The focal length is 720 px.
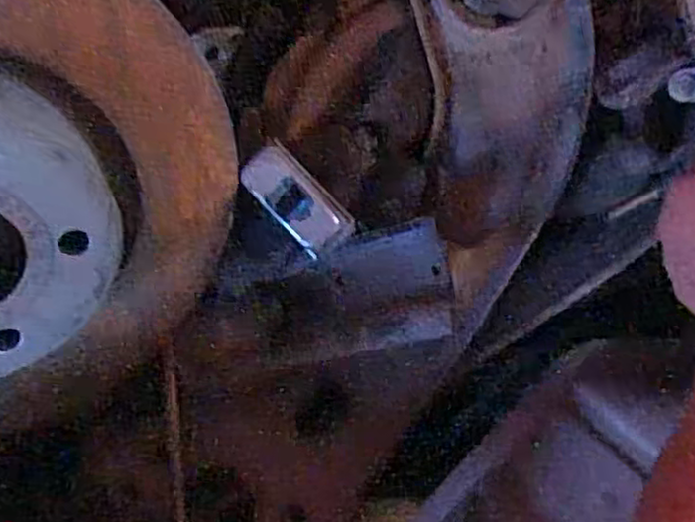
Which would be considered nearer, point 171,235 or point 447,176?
point 171,235

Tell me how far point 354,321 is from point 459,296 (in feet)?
0.236

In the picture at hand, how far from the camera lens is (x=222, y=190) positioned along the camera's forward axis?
41.7 centimetres

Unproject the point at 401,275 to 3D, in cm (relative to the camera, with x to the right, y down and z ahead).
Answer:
(3.3, 0.9, 44.8)

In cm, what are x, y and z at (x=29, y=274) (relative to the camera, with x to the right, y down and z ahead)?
(-15.5, 0.7, 35.1)

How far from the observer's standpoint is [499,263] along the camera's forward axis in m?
0.478

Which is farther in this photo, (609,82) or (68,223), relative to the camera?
(609,82)

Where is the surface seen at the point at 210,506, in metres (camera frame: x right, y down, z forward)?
(-0.097, 0.174, 0.509)

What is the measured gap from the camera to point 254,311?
0.475m

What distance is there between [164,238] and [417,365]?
0.189 m

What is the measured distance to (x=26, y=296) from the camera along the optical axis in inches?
14.08

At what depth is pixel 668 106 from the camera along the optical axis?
0.436 meters

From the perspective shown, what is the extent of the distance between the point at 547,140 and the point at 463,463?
224 millimetres

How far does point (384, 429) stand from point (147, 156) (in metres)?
0.250

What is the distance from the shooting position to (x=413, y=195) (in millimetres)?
467

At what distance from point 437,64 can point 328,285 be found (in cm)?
15.9

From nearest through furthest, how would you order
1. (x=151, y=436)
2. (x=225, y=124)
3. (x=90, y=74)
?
1. (x=90, y=74)
2. (x=225, y=124)
3. (x=151, y=436)

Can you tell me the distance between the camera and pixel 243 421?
50.3 cm

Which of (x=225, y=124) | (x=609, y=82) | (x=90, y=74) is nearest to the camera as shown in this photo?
(x=90, y=74)

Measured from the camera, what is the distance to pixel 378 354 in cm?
48.8

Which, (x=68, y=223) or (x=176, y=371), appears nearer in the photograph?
(x=68, y=223)

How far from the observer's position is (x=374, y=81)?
18.11 inches

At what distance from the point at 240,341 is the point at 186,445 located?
0.084 m
